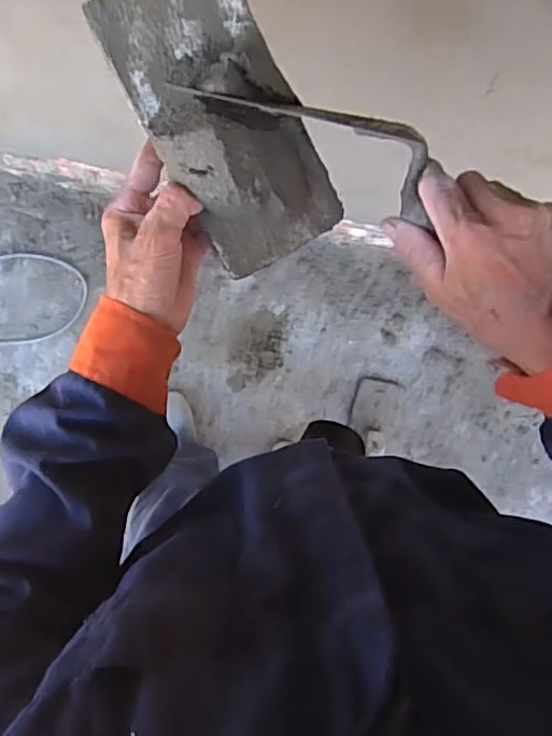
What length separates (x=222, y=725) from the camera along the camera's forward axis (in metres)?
0.212

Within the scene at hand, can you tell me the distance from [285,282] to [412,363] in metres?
0.336

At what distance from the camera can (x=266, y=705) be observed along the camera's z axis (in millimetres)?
220

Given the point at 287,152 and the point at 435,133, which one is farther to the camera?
the point at 435,133

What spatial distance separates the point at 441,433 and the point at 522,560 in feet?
3.738

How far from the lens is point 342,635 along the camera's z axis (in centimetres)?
25.0

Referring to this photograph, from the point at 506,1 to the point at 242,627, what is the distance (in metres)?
0.506

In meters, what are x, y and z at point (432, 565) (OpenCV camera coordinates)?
(0.072, 0.094, 0.297)

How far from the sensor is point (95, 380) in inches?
15.85

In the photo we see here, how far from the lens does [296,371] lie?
4.609ft

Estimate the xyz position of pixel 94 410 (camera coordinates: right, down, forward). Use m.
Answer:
(-0.121, 0.029, 0.396)

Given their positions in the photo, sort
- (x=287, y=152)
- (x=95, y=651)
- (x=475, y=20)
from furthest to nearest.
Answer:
(x=475, y=20) > (x=287, y=152) > (x=95, y=651)

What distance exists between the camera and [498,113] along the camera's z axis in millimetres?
677

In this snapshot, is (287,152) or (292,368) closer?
(287,152)

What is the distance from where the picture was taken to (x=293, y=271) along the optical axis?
4.600 feet

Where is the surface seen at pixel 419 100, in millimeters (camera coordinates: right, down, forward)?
(145, -276, 677)

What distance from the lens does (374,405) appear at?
55.07 inches

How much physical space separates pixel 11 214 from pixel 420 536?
1.283 m

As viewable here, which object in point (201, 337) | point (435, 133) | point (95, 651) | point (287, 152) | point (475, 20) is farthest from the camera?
point (201, 337)

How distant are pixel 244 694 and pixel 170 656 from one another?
1.35 inches

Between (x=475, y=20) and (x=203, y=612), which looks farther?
(x=475, y=20)

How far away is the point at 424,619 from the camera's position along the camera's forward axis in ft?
0.836

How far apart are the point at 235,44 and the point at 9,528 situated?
13.74 inches
